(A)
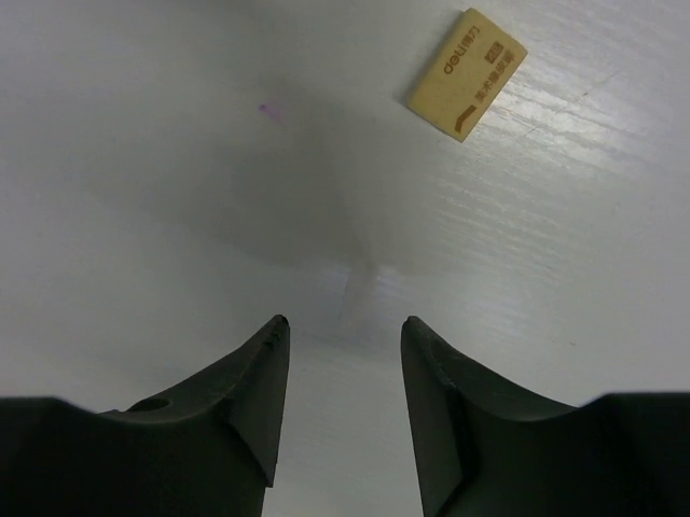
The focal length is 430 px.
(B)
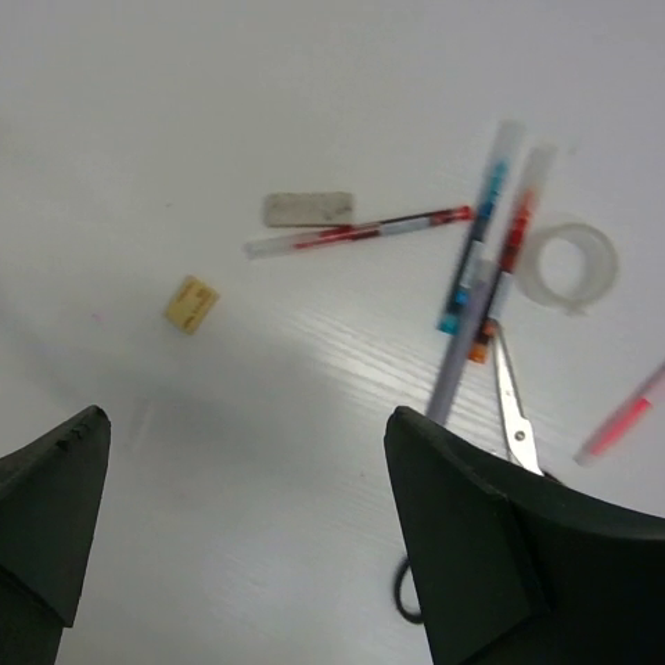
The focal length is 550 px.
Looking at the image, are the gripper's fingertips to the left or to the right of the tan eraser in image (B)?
right
